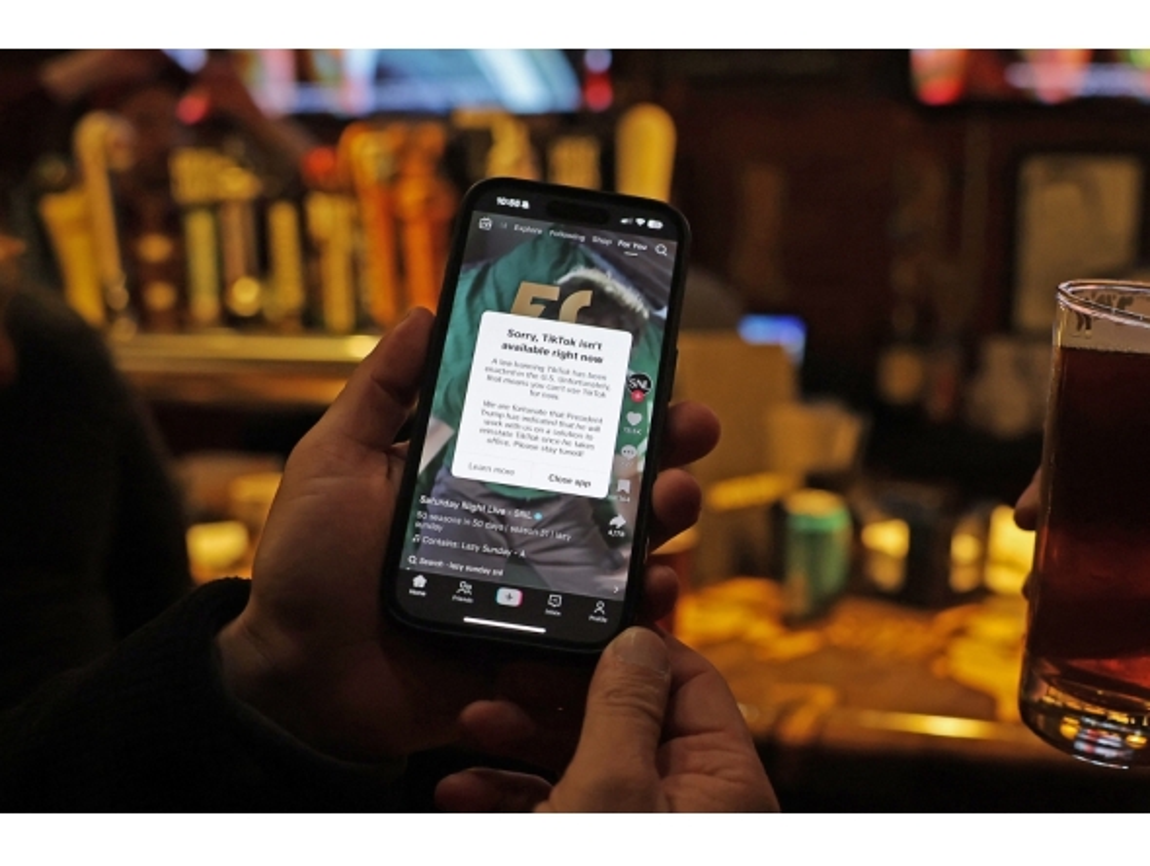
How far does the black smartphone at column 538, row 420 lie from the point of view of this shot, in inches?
22.5 inches
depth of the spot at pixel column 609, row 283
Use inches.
22.8 inches
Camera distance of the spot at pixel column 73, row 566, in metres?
0.766 metres
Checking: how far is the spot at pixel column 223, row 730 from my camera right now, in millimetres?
542 millimetres
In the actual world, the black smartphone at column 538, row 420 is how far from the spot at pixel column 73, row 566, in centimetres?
29.2 centimetres
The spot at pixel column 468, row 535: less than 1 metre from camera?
yes
